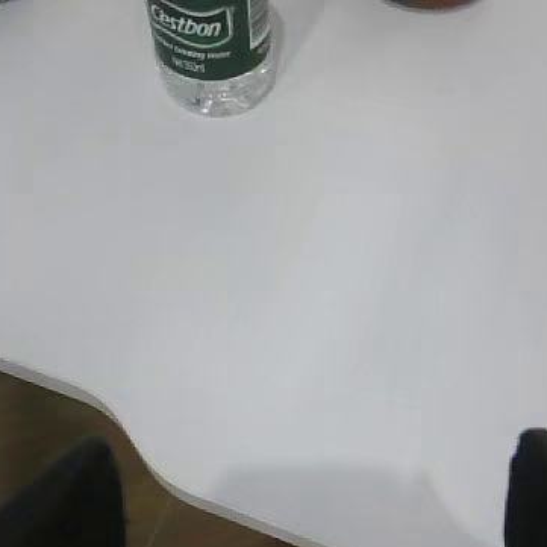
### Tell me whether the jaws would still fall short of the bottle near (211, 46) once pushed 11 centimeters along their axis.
Yes.

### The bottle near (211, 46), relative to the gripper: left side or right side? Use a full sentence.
Relative to the gripper, the bottle near (211, 46) is on the left.

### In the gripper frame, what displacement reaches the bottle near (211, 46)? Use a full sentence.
The fingertips will meet the bottle near (211, 46) after a gripper-frame move of 4.2 centimeters to the left, 5.4 centimeters up and 24.6 centimeters forward.

